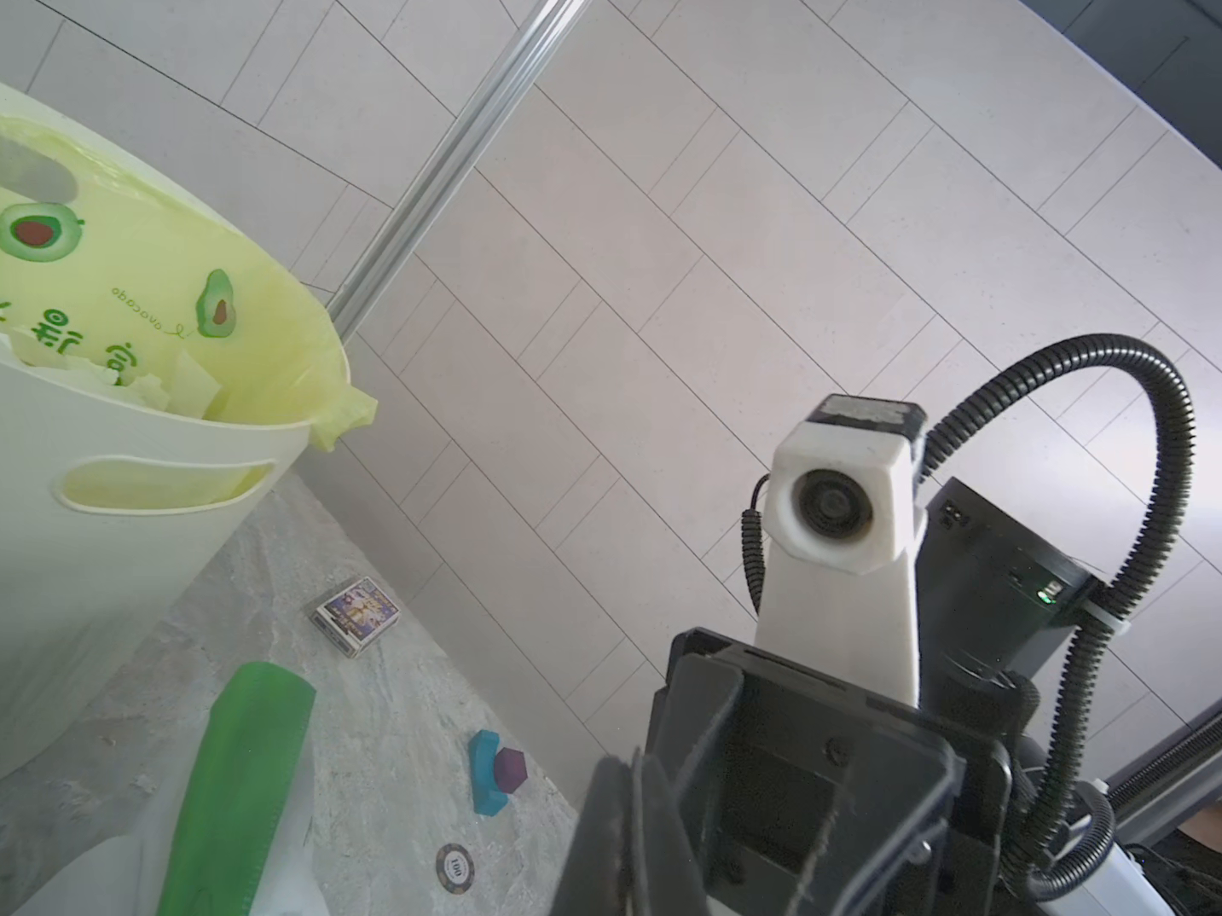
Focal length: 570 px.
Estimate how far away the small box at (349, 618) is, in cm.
62.0
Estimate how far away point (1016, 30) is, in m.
0.578
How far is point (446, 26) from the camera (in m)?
0.592
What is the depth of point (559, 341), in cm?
71.4
